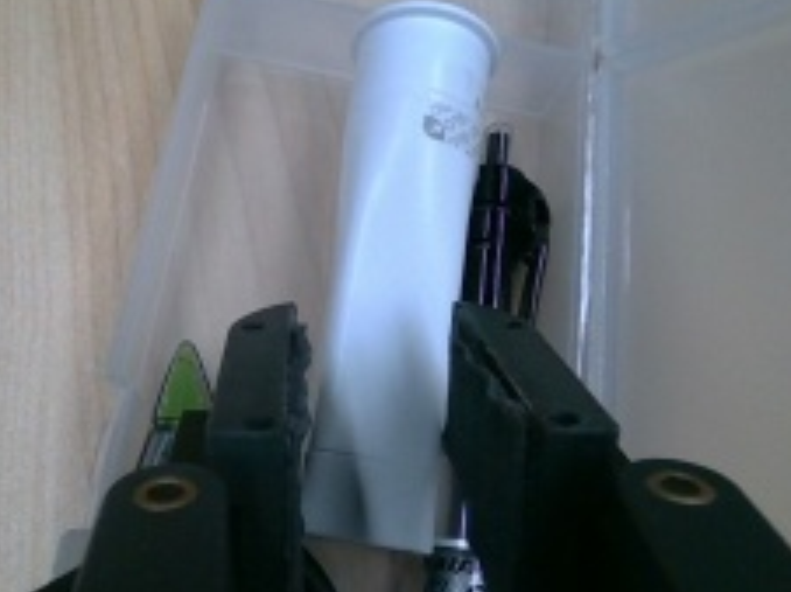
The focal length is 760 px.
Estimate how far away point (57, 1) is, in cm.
15.3
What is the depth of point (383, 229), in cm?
10.8
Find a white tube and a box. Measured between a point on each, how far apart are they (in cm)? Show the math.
White tube: at (428, 47), depth: about 12.8 cm
Box: at (771, 92), depth: about 14.8 cm
Difference in the image plane: about 7.0 cm
Depth difference = 14.8 - 12.8 = 2.0 cm
Distance = sqrt(difference in the image plane^2 + depth difference^2) = sqrt(7.0^2 + 2.0^2) = 7.3 cm
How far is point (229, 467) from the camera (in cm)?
7.4
